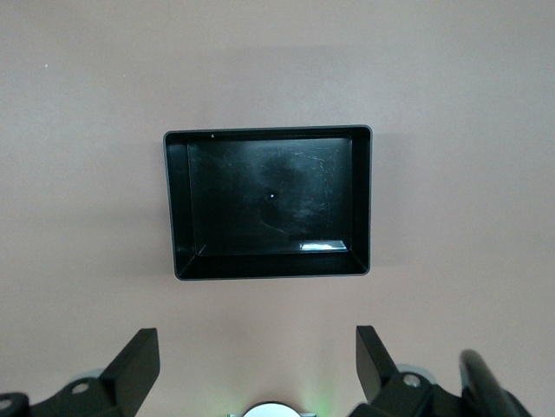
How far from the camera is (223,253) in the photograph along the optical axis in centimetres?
64.6

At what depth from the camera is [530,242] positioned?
636 mm

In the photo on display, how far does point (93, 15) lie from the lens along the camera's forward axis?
576 mm

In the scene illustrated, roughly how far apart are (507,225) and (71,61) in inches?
33.66

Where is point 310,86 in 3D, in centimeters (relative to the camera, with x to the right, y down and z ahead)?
(5.5, -21.8, 59.2)

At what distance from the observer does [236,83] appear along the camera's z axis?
0.593 meters

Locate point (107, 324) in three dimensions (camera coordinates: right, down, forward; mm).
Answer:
(-352, 234, 682)

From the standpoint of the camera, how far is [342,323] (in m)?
0.673

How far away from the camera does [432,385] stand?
103 mm

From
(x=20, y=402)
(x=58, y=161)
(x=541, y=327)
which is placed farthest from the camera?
(x=541, y=327)

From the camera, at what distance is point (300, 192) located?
62.5 cm

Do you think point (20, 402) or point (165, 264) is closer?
point (20, 402)

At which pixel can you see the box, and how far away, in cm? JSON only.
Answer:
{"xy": [269, 201], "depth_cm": 63.0}

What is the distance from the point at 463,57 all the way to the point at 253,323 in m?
0.626

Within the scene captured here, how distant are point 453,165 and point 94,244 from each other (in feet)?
2.284

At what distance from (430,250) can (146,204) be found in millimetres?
549

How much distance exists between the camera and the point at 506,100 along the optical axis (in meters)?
0.590

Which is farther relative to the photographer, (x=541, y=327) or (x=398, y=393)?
(x=541, y=327)
